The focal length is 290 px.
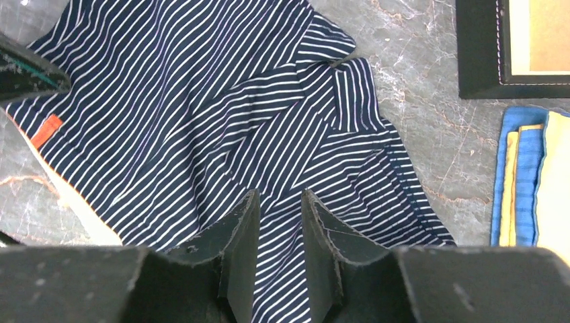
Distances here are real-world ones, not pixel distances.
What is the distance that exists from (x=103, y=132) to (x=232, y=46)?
123mm

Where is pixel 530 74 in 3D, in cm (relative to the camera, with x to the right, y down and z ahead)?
(17.3, -6.2, 20.2)

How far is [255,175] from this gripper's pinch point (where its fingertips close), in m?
0.083

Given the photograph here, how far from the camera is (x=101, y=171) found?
226 mm

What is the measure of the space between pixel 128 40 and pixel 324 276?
24.6cm

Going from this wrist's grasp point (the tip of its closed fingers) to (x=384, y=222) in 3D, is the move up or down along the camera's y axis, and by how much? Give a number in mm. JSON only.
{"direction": "down", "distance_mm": 32}

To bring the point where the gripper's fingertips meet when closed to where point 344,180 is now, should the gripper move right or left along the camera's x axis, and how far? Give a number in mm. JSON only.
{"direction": "right", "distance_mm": 51}

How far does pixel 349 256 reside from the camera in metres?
0.068

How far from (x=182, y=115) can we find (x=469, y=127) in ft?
0.787

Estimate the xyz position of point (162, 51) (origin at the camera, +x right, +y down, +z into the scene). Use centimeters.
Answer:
(-9.7, -8.9, 23.1)

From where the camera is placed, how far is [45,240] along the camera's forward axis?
226mm

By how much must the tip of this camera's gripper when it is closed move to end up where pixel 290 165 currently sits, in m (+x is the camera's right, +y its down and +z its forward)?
(0.007, -0.014, 0.083)

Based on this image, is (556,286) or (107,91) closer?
(556,286)

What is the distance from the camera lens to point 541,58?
205 millimetres

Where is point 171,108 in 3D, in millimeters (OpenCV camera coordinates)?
(-88, -43, 227)

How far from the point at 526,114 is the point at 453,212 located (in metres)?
0.103

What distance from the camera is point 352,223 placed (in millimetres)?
236

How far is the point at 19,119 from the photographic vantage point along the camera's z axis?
0.721ft

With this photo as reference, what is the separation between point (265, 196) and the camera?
23.0 centimetres

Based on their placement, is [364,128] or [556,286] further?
[364,128]

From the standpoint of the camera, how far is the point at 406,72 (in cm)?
24.6

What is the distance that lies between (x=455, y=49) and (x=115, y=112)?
0.288 metres

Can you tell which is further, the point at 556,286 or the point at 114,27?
the point at 114,27

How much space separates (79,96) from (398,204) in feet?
0.881

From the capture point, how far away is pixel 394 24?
0.809ft
